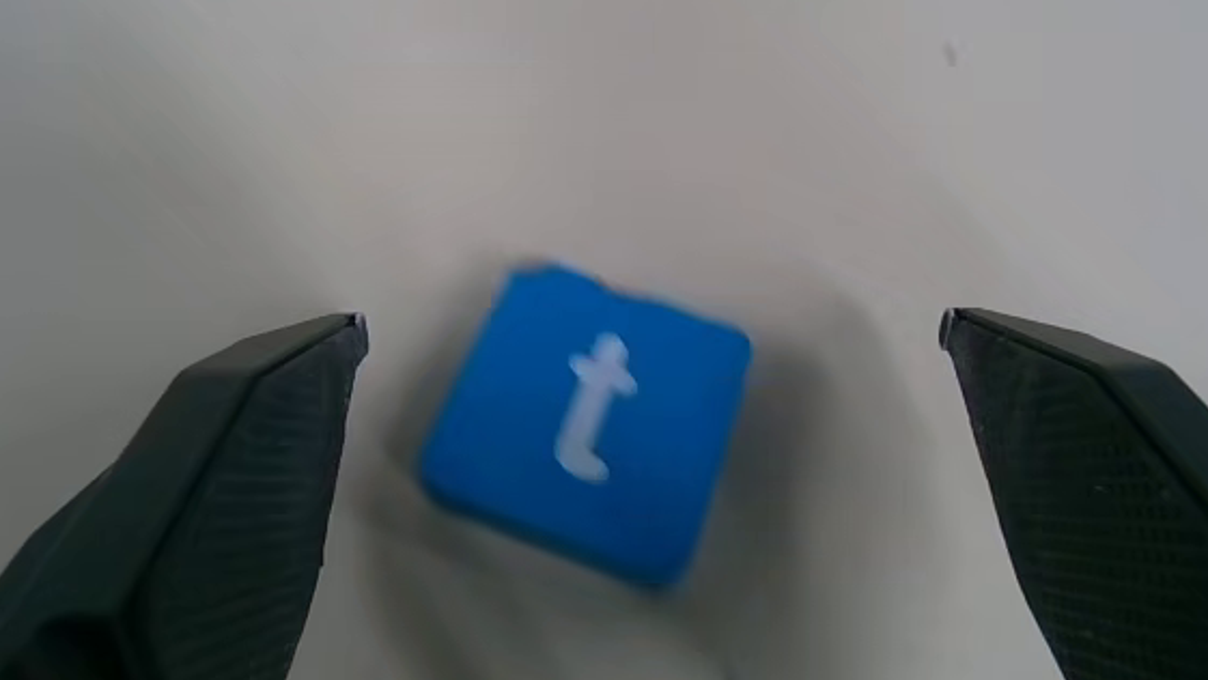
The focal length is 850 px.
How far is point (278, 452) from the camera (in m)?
0.075
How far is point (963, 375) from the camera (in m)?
0.097
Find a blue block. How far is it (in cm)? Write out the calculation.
Location: (582, 425)
Edges: (459, 375), (719, 467)
Size in the image = √((719 − 459)² + (467 − 375)²) = 276 px
Real size ≈ 3.2 cm
Depth = focal length × real size / size in the image = 850 × 3.2 / 276 = 9.9 cm
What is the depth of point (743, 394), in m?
0.110
